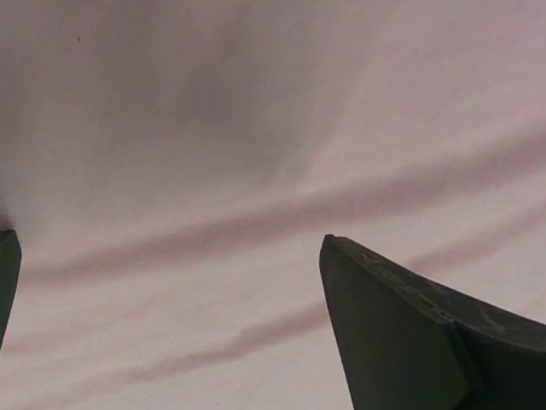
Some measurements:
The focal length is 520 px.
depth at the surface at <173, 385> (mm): 233
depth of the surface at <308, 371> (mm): 272
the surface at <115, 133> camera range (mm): 135
